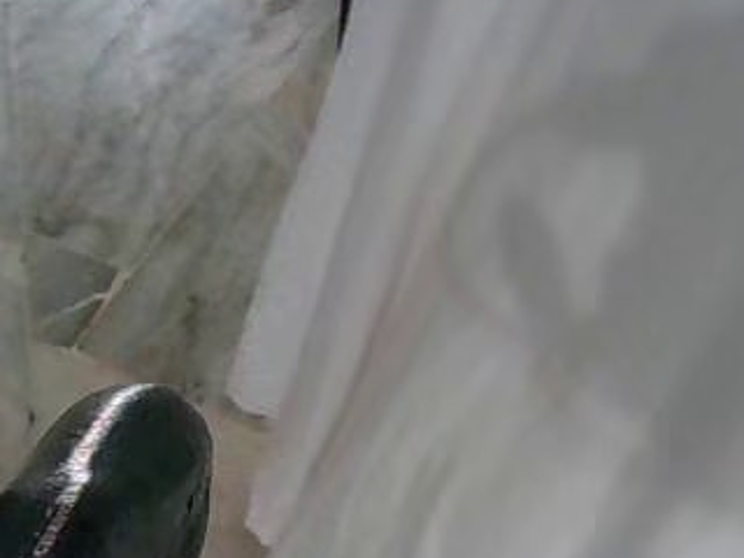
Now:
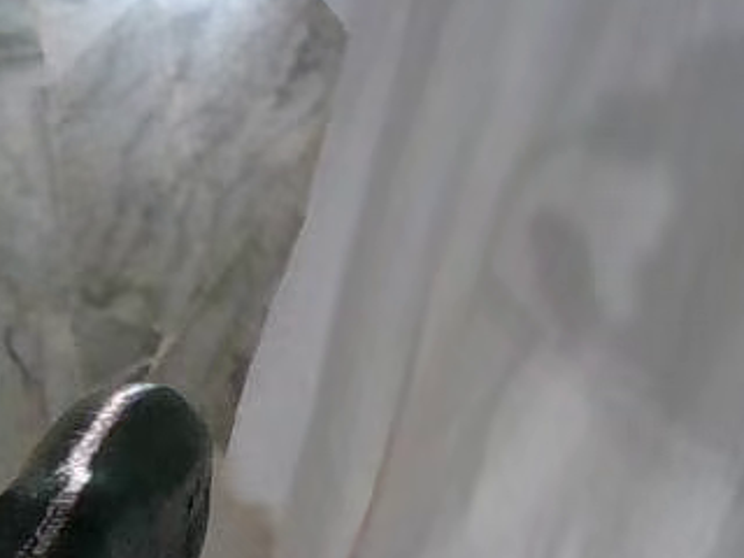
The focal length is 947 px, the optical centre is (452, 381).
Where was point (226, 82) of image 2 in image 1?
[199, 13]
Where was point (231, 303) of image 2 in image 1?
[190, 242]
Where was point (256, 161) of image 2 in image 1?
[225, 97]
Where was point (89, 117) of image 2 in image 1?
[51, 37]
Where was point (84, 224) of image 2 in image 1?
[40, 148]
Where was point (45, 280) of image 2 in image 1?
out of view
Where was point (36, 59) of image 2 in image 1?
out of view
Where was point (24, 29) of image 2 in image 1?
out of view
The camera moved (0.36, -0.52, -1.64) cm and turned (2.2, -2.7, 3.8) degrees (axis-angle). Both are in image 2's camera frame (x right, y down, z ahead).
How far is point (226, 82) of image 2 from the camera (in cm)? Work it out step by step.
Same point in image 1: (199, 13)
Lens distortion: small
With the camera's turn undone = (199, 13) rotated by (-2.2, 2.7, -3.8) degrees = (227, 74)
Parallax in y = 74 - 82 = -8 px, too small to triangulate
Depth by eye ≈ 109.5 cm
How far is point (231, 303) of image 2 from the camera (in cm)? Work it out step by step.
Same point in image 1: (190, 242)
Lens distortion: small
With the camera's turn undone = (190, 242) rotated by (-2.2, 2.7, -3.8) degrees = (231, 296)
Parallax in y = 296 - 303 = -7 px, too small to triangulate
Depth by eye ≈ 91.9 cm
